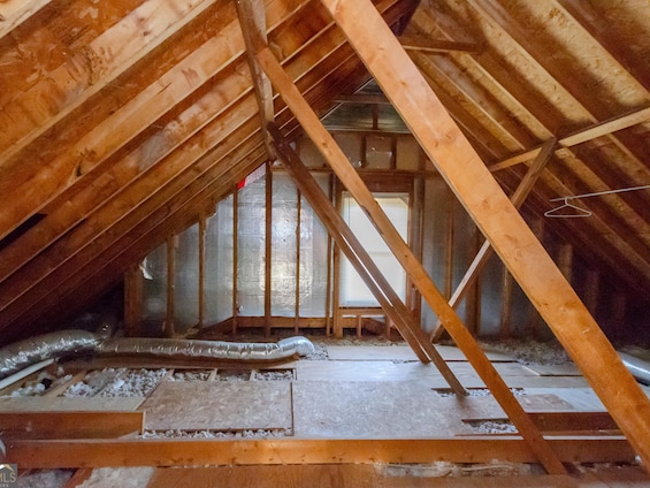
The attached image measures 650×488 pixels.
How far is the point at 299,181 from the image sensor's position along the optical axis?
3.47m

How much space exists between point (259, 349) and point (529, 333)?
3.83 metres

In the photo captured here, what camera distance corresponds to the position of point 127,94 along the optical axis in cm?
165

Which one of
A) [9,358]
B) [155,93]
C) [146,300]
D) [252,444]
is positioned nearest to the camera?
[155,93]

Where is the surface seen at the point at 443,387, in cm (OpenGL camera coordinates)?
(111, -134, -343)

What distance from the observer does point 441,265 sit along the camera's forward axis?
204 inches

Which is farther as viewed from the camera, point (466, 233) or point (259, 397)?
point (466, 233)

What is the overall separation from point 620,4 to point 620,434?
113 inches

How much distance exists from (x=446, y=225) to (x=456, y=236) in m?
0.21

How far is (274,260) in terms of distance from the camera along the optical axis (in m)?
4.98

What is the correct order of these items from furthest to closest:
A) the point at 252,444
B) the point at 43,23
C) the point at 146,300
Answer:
1. the point at 146,300
2. the point at 252,444
3. the point at 43,23

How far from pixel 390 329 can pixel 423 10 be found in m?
3.78

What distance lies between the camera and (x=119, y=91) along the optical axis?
1629mm

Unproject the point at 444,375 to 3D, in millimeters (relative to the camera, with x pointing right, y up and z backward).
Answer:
(1067, -1179, -3271)

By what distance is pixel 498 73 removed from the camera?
3.13 metres

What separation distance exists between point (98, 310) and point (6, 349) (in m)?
1.63

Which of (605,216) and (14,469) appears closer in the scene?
(14,469)

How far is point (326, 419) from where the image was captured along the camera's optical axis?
2.75 m

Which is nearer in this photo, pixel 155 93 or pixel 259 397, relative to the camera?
pixel 155 93

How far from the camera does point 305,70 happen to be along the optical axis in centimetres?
267

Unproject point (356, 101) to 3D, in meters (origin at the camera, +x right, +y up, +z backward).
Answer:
(0.41, 1.89, -4.81)

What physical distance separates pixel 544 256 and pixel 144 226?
3367mm

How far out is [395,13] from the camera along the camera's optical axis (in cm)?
319
